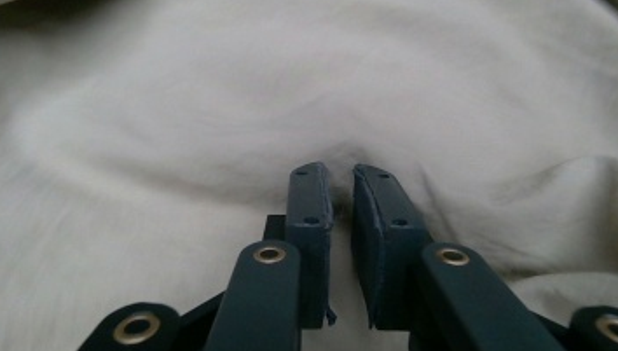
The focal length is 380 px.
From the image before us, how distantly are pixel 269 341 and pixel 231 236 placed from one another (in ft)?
0.258

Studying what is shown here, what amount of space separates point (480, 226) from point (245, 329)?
9.4 cm

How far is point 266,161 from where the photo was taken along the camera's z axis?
0.139m

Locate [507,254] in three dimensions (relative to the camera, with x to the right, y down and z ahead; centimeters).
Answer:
(6.2, 2.5, 11.8)

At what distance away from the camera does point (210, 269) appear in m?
0.117

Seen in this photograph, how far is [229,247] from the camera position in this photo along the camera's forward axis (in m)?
0.125

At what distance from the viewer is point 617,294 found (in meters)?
0.106

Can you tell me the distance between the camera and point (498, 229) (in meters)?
0.121

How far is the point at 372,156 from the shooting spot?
5.51 inches

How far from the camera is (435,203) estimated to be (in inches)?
5.04

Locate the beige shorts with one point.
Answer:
(306,107)

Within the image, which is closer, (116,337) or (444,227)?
(116,337)

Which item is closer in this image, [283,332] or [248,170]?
[283,332]

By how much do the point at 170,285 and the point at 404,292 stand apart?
7.1 centimetres

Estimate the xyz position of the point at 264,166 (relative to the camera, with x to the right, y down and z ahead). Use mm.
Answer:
(-16, -3, 138)

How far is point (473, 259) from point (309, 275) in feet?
0.109

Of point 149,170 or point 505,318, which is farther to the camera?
point 149,170

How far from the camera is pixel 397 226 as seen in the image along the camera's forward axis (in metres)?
0.078
